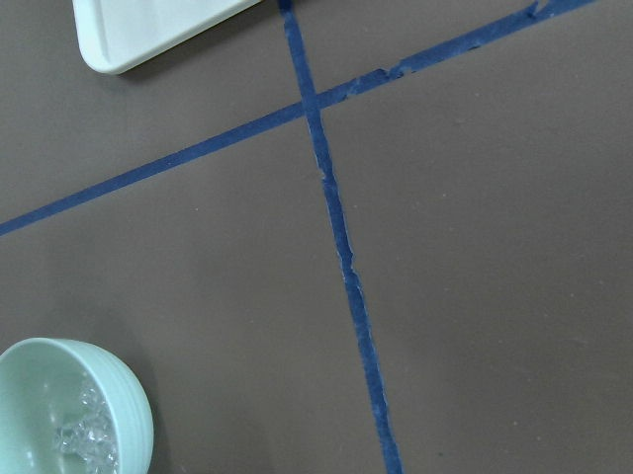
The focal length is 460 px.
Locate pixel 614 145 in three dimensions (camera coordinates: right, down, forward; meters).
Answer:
(0.144, -0.044, 0.220)

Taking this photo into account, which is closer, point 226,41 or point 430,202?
point 430,202

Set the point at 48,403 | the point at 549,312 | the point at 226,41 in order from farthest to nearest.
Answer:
the point at 48,403, the point at 226,41, the point at 549,312

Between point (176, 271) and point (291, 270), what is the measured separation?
0.297 feet

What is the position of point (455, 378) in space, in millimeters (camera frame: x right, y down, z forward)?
(74, 77, 246)

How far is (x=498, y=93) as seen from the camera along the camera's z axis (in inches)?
9.52

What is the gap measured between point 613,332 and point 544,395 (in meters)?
0.045

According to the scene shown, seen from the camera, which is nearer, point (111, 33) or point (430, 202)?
point (430, 202)

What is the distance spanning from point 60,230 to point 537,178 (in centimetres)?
35.0

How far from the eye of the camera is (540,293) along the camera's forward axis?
23.1 centimetres

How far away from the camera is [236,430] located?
11.78 inches

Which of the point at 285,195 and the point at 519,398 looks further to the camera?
the point at 285,195

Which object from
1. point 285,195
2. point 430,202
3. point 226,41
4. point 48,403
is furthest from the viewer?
point 48,403

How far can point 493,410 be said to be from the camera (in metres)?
0.238

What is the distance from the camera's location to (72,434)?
333 mm

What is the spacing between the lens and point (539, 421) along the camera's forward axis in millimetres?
229

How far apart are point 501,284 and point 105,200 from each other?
11.35 inches

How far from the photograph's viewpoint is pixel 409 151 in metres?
0.260

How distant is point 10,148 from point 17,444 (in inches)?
9.65

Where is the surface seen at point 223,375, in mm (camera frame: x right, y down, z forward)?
(-63, 94, 305)

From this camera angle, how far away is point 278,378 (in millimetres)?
288

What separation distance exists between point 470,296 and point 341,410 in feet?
0.332

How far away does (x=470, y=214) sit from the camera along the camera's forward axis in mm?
246
